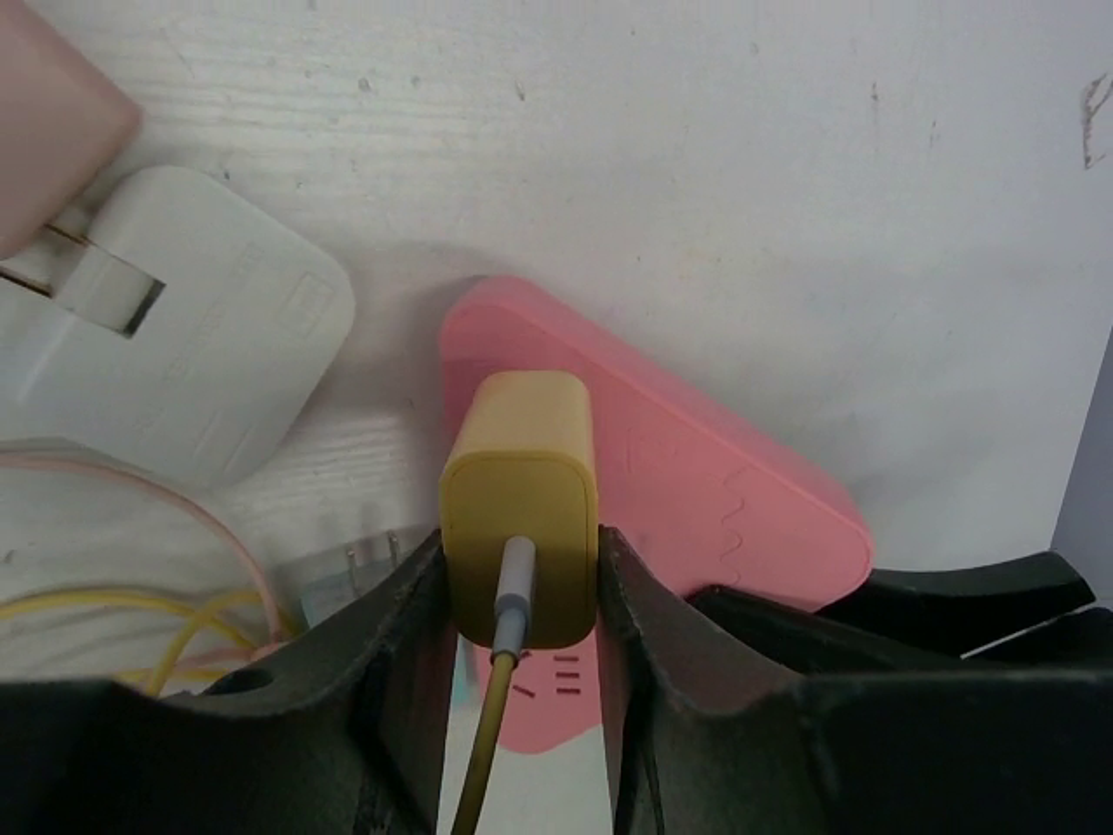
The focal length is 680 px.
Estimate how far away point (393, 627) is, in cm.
9.2
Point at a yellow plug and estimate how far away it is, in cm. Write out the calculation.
Position in the image: (519, 470)
Edges: (440, 509), (597, 509)
Apparent size = 597 - 440 = 157 px
Physical size ~ 2.7 cm
Depth = focal length * physical size / apparent size = 680 * 2.7 / 157 = 11.7 cm
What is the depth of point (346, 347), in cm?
18.4
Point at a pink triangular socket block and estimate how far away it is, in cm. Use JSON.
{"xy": [717, 503], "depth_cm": 18.1}
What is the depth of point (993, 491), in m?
0.403
